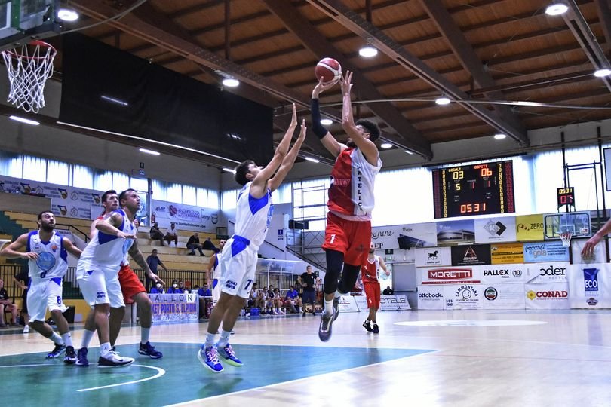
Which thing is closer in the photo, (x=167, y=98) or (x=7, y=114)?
(x=167, y=98)

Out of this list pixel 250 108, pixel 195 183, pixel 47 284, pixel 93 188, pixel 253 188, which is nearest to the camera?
pixel 253 188

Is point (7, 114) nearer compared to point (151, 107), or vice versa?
point (151, 107)

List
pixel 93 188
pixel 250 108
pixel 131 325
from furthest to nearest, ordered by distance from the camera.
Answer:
1. pixel 93 188
2. pixel 250 108
3. pixel 131 325

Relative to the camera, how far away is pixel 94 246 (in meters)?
6.77

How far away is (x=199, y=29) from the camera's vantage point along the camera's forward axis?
19.3 m

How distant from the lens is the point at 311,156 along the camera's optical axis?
2905cm

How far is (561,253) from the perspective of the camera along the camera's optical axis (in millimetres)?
26906

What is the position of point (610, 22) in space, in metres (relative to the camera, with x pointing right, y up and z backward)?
(8.70, 5.17, -17.47)

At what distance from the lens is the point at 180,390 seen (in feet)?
15.6

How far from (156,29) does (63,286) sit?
9.84m

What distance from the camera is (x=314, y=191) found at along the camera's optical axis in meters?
34.5

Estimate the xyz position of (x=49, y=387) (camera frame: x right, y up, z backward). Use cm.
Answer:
(-215, -154, -514)

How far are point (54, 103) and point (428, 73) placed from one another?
1421 centimetres

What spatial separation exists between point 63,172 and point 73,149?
3.88 ft

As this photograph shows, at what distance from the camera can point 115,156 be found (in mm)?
30297

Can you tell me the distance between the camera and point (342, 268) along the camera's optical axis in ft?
21.4

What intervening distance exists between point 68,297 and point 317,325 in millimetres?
10392

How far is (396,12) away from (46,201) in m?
15.8

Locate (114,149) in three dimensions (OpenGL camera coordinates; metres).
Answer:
(-9.47, 2.67, -30.34)

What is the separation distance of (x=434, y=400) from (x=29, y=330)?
43.1 ft

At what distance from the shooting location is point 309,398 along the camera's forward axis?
4.34m

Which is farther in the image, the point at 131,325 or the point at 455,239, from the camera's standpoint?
the point at 455,239
